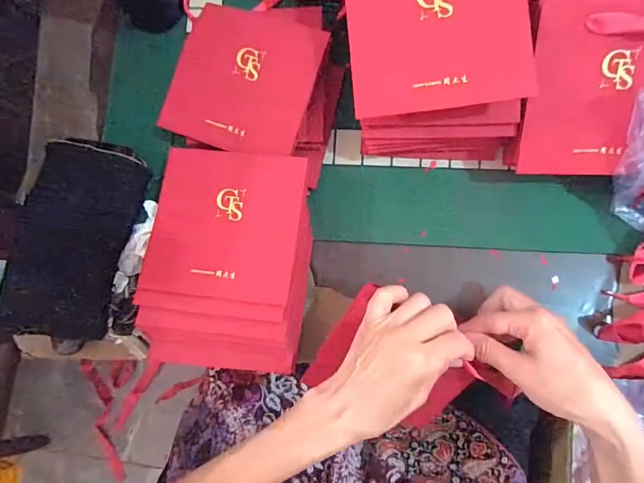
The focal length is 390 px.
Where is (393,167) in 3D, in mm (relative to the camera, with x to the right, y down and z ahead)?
(79, -80, 408)

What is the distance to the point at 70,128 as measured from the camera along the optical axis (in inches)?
18.11

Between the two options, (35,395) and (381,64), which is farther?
(35,395)

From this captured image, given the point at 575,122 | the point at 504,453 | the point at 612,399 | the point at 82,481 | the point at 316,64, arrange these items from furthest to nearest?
the point at 82,481 > the point at 504,453 > the point at 316,64 > the point at 575,122 > the point at 612,399

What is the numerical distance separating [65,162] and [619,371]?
591 mm

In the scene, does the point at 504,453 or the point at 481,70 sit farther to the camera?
the point at 504,453

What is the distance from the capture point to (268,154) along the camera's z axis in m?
0.384

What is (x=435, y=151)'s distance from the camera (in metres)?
0.386

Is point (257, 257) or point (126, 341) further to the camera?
point (126, 341)

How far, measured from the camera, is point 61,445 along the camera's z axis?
3.179ft

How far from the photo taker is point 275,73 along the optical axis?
382 millimetres

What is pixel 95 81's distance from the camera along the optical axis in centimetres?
46.5

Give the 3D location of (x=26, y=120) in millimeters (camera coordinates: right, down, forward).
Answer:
(-329, -138, 472)

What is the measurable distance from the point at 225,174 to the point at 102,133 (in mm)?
178

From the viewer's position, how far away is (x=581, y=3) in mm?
282

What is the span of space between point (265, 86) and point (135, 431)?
0.849 meters

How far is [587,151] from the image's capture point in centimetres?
32.4

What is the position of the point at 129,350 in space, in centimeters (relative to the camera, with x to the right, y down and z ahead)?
(-19.6, 11.2, 42.7)

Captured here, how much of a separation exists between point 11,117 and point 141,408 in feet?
2.249

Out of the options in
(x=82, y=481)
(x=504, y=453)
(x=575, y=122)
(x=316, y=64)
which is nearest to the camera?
(x=575, y=122)

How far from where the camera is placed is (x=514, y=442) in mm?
452

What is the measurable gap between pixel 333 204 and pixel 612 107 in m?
0.268

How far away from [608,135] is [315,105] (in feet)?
0.893
